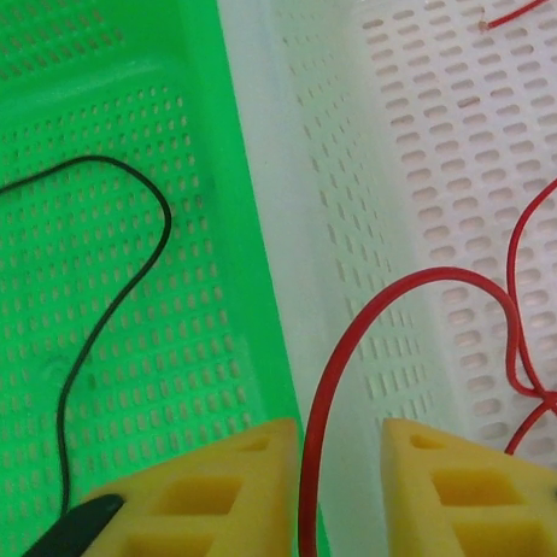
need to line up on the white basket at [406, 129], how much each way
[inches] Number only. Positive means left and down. -1.3, -1.4
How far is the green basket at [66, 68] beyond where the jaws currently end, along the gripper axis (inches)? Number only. 7.6
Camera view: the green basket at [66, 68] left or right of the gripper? left
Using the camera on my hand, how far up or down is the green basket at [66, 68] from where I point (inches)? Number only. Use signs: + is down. -2.3
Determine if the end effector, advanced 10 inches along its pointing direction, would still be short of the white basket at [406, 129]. No.
